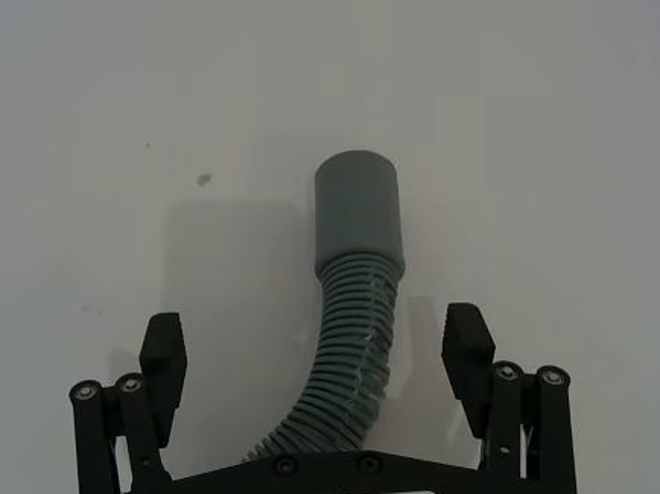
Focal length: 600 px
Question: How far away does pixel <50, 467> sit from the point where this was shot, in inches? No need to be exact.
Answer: Somewhere near 7 inches.

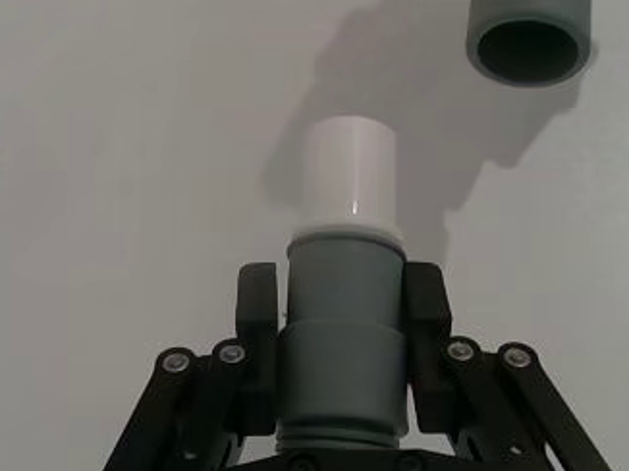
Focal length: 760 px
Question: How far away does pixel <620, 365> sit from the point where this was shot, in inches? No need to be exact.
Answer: Somewhere near 10 inches.

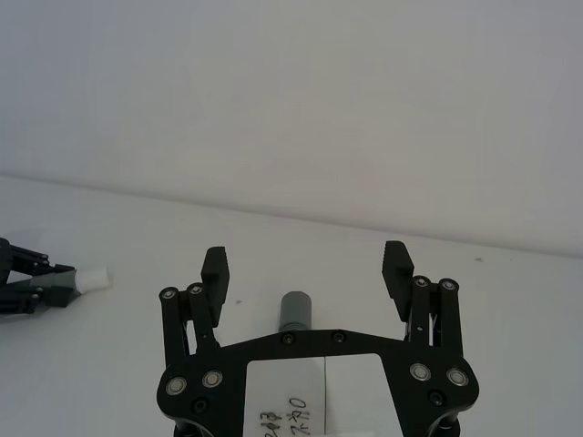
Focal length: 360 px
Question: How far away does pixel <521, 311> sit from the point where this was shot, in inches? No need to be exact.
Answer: Somewhere near 14 inches.

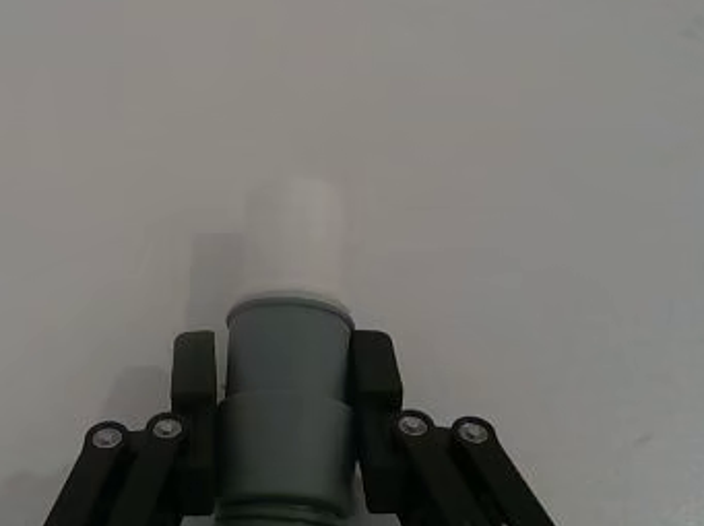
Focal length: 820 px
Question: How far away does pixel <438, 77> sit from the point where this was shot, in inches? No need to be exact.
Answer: Somewhere near 8 inches.

